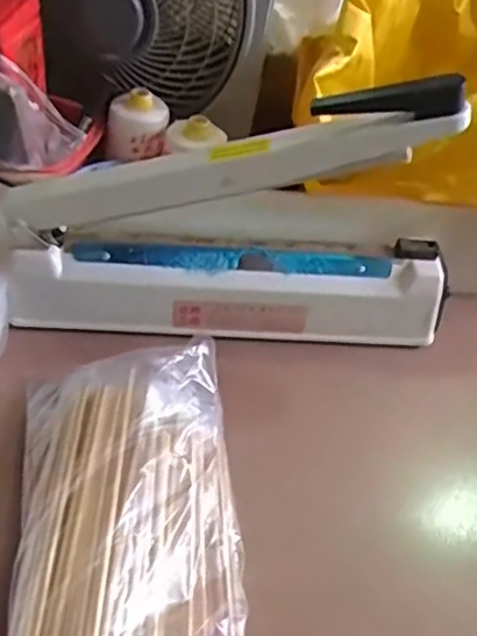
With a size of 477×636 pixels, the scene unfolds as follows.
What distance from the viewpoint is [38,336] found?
0.64 metres

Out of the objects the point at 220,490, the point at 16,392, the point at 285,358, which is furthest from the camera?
the point at 285,358

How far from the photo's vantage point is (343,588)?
0.70 m

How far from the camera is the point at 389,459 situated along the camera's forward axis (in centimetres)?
70.1

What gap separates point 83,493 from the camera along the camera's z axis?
459 mm

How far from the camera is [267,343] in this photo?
2.152 ft

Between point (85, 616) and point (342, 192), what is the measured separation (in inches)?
19.98

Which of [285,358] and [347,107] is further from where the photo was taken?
[285,358]

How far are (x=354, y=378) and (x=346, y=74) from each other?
0.31 m

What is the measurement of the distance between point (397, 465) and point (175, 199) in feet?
1.20

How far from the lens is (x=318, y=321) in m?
0.65

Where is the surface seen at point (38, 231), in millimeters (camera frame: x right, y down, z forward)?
(-189, -81, 616)

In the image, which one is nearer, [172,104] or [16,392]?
[16,392]

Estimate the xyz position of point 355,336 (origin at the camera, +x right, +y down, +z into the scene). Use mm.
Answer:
(118, 20, 666)

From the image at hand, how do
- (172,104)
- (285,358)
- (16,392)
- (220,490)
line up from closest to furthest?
(220,490) → (16,392) → (285,358) → (172,104)

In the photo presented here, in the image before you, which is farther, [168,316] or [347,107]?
[168,316]

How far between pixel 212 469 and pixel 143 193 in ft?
0.84

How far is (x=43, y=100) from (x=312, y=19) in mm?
330

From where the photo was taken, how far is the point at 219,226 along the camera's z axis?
0.70m

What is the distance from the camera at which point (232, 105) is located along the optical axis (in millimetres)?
784

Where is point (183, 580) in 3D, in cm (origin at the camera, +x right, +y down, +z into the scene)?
(-3.8, 18.0, 43.0)

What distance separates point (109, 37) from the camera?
0.73m

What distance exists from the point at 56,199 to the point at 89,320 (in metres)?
0.12
